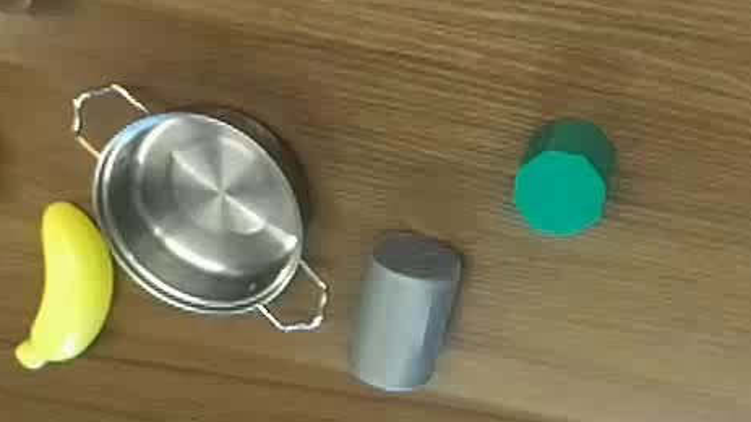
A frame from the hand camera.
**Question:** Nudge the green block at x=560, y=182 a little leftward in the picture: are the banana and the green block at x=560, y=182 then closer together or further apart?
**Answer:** closer together

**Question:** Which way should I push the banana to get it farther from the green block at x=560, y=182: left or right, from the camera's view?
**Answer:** left

